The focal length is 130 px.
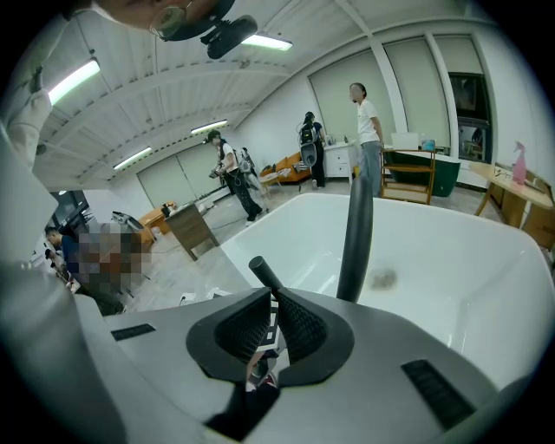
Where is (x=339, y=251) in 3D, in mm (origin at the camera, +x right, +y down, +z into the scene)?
(453, 206, 876)

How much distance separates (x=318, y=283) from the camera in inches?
31.76

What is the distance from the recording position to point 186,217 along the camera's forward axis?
4.996 feet

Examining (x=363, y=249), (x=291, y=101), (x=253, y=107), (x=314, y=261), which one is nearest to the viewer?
(x=363, y=249)

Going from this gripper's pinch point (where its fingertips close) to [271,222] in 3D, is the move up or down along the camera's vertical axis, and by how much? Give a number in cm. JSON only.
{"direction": "up", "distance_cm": 5.7}

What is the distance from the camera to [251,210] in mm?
2219

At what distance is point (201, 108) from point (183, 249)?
3.428m

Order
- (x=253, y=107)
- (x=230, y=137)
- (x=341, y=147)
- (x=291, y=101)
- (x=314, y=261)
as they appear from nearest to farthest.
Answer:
1. (x=314, y=261)
2. (x=341, y=147)
3. (x=291, y=101)
4. (x=253, y=107)
5. (x=230, y=137)

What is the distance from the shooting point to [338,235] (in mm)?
850

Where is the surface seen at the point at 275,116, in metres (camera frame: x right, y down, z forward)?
(-0.022, -3.064, 3.177)

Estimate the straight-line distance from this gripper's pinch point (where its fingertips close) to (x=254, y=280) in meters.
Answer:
0.391

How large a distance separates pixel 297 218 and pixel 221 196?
15.368 ft

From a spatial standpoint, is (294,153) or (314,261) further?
(294,153)

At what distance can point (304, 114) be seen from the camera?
2.613 m

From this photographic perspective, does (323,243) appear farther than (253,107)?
No

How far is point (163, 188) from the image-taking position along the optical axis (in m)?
3.695

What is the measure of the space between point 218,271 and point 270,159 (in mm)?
3984

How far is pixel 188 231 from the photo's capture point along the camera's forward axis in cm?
157.5

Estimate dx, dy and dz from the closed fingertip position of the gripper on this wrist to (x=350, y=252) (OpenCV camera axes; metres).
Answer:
(0.071, -0.028, -0.004)

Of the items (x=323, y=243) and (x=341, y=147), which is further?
(x=341, y=147)

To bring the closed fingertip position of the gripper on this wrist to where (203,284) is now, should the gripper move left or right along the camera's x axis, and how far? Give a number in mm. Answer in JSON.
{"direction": "left", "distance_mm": 801}

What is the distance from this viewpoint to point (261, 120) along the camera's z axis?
11.744 ft

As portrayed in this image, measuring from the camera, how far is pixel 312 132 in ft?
6.817

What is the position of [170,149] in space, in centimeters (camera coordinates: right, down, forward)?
(-363.5, -253.3, 345.1)

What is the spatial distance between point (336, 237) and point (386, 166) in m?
1.391

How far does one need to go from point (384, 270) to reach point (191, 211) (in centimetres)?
201.1

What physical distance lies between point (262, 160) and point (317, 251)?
443.1 cm
